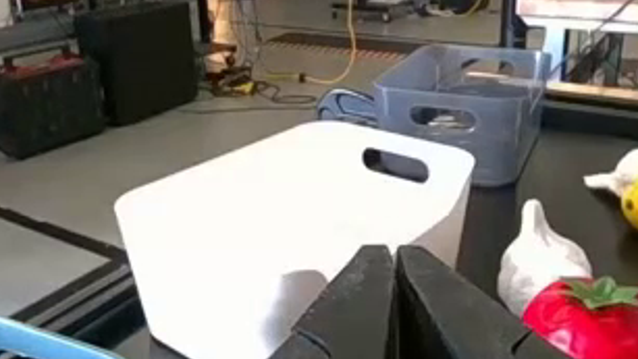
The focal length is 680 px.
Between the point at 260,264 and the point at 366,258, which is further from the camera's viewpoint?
the point at 260,264

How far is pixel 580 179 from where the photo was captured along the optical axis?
0.592 meters

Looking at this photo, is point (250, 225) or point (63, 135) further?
point (63, 135)

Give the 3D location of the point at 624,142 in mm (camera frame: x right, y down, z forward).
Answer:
(310, -38, 672)

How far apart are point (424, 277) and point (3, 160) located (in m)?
3.432

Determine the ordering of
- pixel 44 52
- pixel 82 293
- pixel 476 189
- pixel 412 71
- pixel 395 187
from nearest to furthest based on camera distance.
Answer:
pixel 82 293 → pixel 395 187 → pixel 476 189 → pixel 412 71 → pixel 44 52

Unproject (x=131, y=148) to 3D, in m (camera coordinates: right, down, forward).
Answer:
(-0.909, -0.153, 3.302)

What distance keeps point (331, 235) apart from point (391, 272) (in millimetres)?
379

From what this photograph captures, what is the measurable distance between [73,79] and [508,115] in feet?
10.386

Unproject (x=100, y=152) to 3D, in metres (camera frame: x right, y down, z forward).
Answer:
(-1.046, -0.131, 3.256)

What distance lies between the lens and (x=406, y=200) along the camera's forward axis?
475 mm

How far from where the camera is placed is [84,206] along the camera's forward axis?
8.808ft

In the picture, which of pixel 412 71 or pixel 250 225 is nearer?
pixel 250 225

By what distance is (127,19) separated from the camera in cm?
351.1

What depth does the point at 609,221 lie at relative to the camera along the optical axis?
1.687 ft

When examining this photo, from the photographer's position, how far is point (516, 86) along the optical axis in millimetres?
694

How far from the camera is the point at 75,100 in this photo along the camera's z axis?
3401mm

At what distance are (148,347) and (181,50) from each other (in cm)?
357.0

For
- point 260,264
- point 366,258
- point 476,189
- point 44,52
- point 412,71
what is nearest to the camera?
point 366,258

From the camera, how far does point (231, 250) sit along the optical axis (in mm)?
338

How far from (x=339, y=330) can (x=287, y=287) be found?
0.862 feet

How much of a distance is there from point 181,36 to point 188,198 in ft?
11.494

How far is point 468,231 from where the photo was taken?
508mm
